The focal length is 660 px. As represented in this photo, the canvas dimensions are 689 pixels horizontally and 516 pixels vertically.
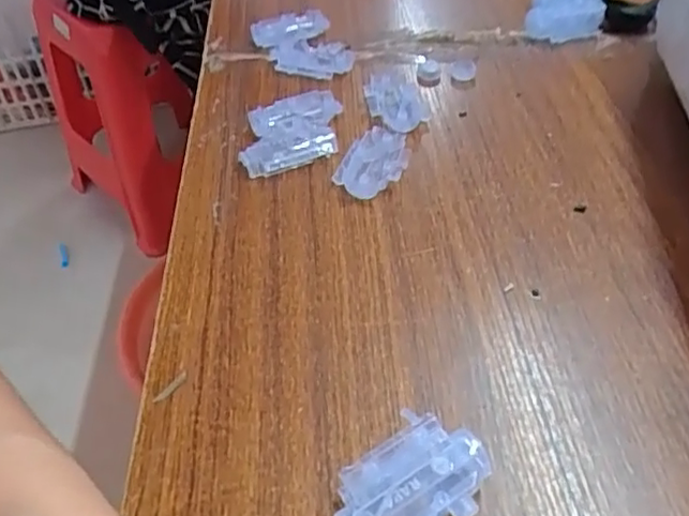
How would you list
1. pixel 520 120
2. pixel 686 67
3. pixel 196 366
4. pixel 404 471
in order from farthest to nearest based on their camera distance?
pixel 520 120 > pixel 686 67 > pixel 196 366 > pixel 404 471

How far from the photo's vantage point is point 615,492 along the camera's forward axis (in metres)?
0.30

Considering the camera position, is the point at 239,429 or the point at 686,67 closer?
the point at 239,429

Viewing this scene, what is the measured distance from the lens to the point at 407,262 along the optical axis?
40.3 cm

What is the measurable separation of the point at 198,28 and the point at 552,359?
0.86 meters

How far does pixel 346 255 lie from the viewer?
0.41 m

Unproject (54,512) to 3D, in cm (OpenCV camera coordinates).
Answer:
(-7.6, 6.7, 17.5)

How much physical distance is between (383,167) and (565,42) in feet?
0.78

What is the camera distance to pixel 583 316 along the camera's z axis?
368mm

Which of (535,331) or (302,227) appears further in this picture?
(302,227)

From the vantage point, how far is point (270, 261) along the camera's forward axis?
0.41 meters

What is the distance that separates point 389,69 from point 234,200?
0.19 m

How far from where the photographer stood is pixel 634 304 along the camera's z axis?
1.219 feet

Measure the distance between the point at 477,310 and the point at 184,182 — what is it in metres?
0.23

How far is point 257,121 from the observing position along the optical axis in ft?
1.62

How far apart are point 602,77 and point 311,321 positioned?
340mm

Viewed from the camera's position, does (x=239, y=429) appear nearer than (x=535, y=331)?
Yes

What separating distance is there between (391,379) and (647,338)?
0.14m

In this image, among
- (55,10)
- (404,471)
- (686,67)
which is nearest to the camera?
(404,471)

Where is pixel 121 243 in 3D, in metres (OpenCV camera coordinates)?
(-0.476, -0.031, 1.425)

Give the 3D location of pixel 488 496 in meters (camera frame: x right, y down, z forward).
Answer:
(0.066, 0.110, 0.302)

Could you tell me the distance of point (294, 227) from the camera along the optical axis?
42.4 cm

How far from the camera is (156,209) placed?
1281 mm
